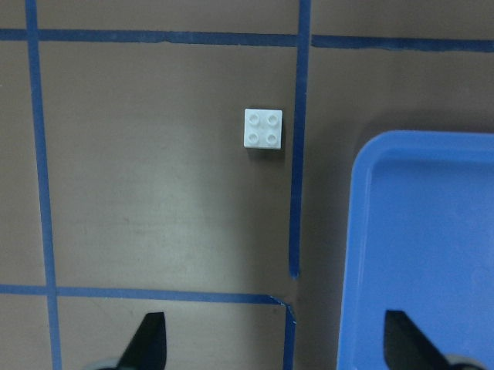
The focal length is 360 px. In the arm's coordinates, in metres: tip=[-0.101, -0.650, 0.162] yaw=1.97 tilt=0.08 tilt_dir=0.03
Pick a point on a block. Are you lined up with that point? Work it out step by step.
Block: at (263, 122)
Where the gripper would land: (267, 214)
Error right in the image ≈ -0.004 m
Error up in the image ≈ 0.084 m
Image right, in the arm's axes = (cos(yaw), sin(yaw)) = (cos(1.97), sin(1.97)) = (-0.389, 0.921)
Image up, in the arm's axes = (-sin(yaw), cos(yaw)) = (-0.921, -0.389)
Move = error right × image right + error up × image up = -0.004 × (-0.389, 0.921) + 0.084 × (-0.921, -0.389) = (-0.076, -0.036) m
New position = tip + move = (-0.101, -0.650) + (-0.076, -0.036) = (-0.177, -0.686) m
Length of the move = √((-0.076)² + (-0.036)²) = 0.084 m
Lined up (within 0.02 m)? 0.084 ≥ 0.02, so no
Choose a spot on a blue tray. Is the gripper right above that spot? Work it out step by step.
Blue tray: at (421, 246)
Where the gripper would land: (267, 214)
Error right in the image ≈ 0.139 m
Error up in the image ≈ -0.028 m
Image right, in the arm's axes = (cos(yaw), sin(yaw)) = (cos(1.97), sin(1.97)) = (-0.389, 0.921)
Image up, in the arm's axes = (-sin(yaw), cos(yaw)) = (-0.921, -0.389)
Move = error right × image right + error up × image up = 0.139 × (-0.389, 0.921) + (-0.028) × (-0.921, -0.389) = (-0.028, 0.139) m
New position = tip + move = (-0.101, -0.650) + (-0.028, 0.139) = (-0.129, -0.511) m
Length of the move = √((-0.028)² + 0.139²) = 0.142 m
Lined up (within 0.02 m)? 0.142 ≥ 0.02, so no
